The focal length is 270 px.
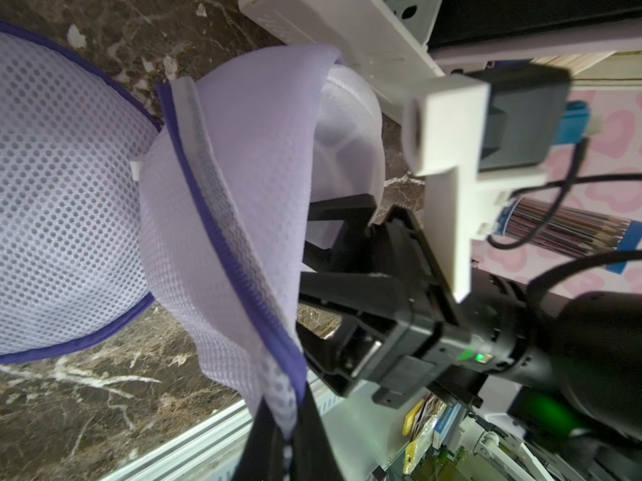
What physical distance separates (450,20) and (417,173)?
12.1 cm

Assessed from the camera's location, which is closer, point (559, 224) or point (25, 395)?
point (25, 395)

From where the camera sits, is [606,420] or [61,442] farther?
[61,442]

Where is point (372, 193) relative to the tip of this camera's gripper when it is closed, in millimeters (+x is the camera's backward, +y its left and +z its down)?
(-85, -44, -79)

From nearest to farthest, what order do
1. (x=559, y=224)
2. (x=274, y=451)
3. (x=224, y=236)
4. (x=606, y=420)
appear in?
1. (x=274, y=451)
2. (x=224, y=236)
3. (x=606, y=420)
4. (x=559, y=224)

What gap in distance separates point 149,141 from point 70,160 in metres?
0.041

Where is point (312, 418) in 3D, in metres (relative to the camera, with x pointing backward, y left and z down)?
(-0.073, 0.003, 0.045)

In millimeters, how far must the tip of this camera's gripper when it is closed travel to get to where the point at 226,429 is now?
276

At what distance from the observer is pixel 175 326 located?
215 millimetres

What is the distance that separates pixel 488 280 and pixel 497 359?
0.039 metres

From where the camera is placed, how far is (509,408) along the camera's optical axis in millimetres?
165

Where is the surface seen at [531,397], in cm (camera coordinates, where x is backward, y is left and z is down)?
(-15.9, -11.0, 7.8)

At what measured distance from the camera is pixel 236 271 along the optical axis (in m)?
0.081

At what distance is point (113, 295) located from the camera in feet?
0.524

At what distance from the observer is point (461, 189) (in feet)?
0.349

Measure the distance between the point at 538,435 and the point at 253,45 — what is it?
0.897 ft

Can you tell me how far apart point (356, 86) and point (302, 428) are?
150 millimetres

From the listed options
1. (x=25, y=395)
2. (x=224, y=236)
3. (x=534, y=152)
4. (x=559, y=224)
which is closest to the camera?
(x=224, y=236)

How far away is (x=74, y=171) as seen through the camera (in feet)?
0.402

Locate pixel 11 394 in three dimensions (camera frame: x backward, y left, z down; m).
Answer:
(-0.151, 0.202, 0.094)

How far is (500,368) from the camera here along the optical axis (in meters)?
0.156

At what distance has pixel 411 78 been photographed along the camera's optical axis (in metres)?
0.202

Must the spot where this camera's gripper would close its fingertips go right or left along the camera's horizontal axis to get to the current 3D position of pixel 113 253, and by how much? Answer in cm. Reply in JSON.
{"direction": "left", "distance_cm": 11.1}

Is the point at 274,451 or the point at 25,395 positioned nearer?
the point at 274,451

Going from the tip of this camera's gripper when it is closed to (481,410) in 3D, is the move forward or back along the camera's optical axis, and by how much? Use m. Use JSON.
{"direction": "forward", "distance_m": 0.077}

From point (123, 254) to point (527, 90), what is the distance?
0.203 metres

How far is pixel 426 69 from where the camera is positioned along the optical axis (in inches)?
7.28
